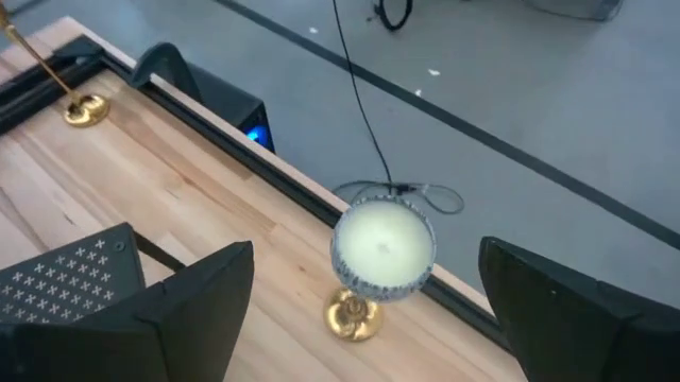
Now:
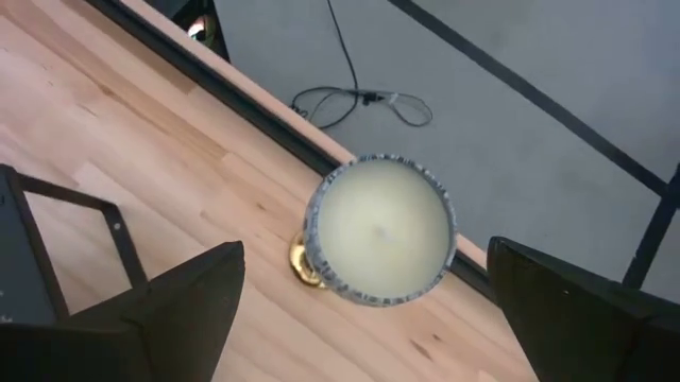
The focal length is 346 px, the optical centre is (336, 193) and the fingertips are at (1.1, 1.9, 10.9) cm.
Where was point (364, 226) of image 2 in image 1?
[372, 242]
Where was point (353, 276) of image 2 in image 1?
[362, 271]
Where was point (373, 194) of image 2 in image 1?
[378, 223]
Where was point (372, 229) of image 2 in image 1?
[377, 244]
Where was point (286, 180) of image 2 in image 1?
[323, 248]
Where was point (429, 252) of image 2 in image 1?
[419, 260]
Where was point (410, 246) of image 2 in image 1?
[405, 256]
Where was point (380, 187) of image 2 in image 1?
[383, 218]
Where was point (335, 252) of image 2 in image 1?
[350, 256]
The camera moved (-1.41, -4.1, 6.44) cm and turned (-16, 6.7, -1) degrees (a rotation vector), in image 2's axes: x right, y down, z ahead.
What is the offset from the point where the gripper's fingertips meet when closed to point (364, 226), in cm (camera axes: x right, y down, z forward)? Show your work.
In image 1: (372, 242)
Lens distortion: small
With the camera's turn undone = (372, 242) rotated by (16, -6.7, 1) degrees = (331, 145)
Disparity in y = 145 - 226 = -81 px
Pixels from centre = 145 - 193 = -48 px
Depth = (focal length × move down - pixels from centre × move ahead) / disparity = (346 × (-4.1) - (-48) × 6.44) / (-81) = (-1418.6 - (-309.12)) / (-81) = -1109.48 / (-81) = 13.7 cm
Right of the camera = (x - centre x) × depth / focal length = (364 - 336) × 13.7 / 346 = 1.1 cm
Down from the camera = (y - centre y) × depth / focal length = (226 - 193) × 13.7 / 346 = 1.3 cm
Offset = (right, down, depth) - fingertips = (1.1, 1.3, 13.7) - (1.1, 1.9, 10.9) = (0.0, -0.6, 2.8) cm
Between the fingers? no
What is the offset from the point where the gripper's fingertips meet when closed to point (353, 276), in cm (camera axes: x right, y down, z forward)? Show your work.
In image 1: (362, 271)
Lens distortion: small
With the camera's turn undone = (362, 271) rotated by (16, -6.7, 1) degrees = (321, 173)
Disparity in y = 173 - 276 = -103 px
Pixels from centre = 173 - 193 = -20 px
Depth = (focal length × move down - pixels from centre × move ahead) / disparity = (346 × (-4.1) - (-20) × 6.44) / (-103) = (-1418.6 - (-128.8)) / (-103) = -1289.8 / (-103) = 12.5 cm
Right of the camera = (x - centre x) × depth / focal length = (353 - 336) × 12.5 / 346 = 0.6 cm
Down from the camera = (y - centre y) × depth / focal length = (276 - 193) × 12.5 / 346 = 3.0 cm
Offset = (right, down, depth) - fingertips = (0.6, 3.0, 12.5) - (1.1, 1.9, 10.9) = (-0.5, 1.1, 1.6) cm
Between the fingers? maybe
